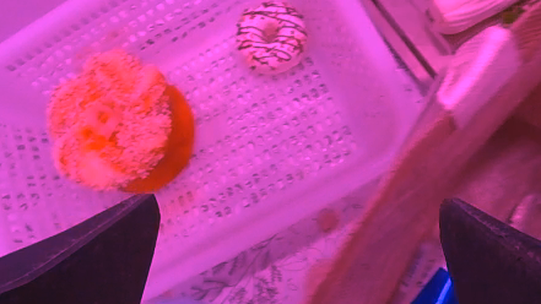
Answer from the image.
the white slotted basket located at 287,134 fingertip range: 31 cm
